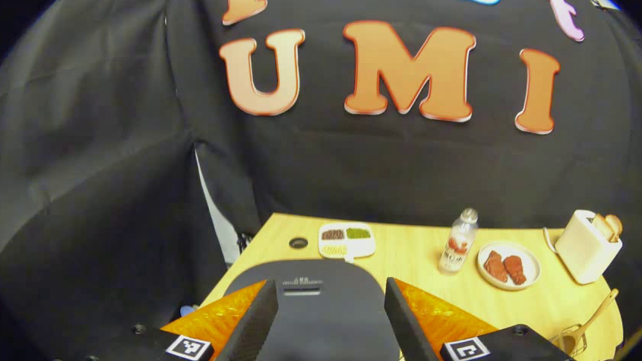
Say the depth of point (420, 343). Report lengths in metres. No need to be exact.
0.07 metres
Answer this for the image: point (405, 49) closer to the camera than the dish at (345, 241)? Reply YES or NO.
YES
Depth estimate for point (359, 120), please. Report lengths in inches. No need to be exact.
26 inches
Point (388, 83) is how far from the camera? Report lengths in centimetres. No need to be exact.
58 centimetres
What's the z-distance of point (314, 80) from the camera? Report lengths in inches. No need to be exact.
26 inches
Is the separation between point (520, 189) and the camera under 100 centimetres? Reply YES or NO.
YES
